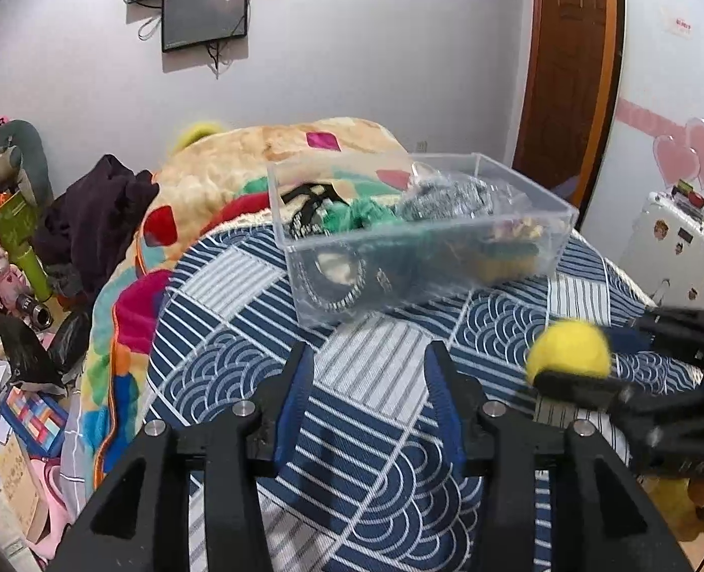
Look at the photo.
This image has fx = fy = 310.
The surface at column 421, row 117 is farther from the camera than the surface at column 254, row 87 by 0.45 m.
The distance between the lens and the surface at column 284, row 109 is 1.35 m.
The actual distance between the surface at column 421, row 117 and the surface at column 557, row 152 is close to 0.99 m.
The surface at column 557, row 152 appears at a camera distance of 1.63 m.
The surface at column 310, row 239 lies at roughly 0.17 m from the camera.
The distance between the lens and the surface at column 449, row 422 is 0.09 m.
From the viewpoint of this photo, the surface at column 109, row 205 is 0.49 m away.
